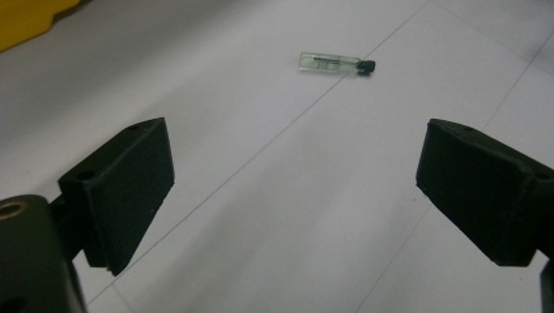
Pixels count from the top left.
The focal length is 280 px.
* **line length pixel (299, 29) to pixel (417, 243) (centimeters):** 16.1
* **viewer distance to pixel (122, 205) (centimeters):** 6.9
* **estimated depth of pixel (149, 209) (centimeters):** 8.1
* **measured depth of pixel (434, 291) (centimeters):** 14.0
